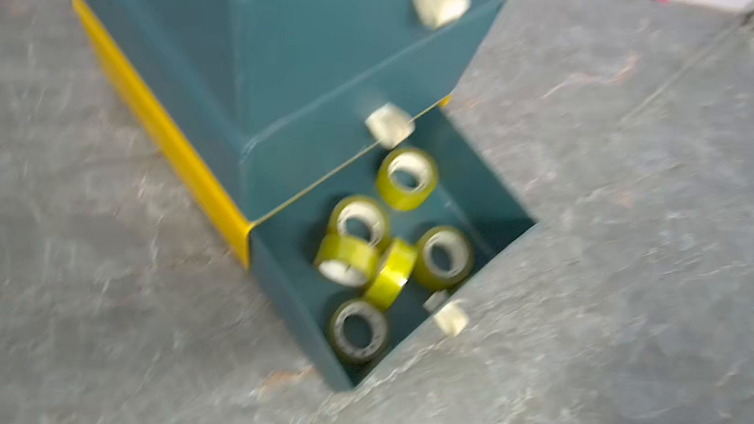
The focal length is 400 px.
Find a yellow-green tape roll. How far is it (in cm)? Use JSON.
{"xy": [407, 160], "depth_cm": 34.5}
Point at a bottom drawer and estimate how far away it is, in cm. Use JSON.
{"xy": [471, 202], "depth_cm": 34.0}
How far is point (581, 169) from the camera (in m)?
0.411
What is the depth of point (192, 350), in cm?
27.8
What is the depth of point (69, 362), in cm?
26.1
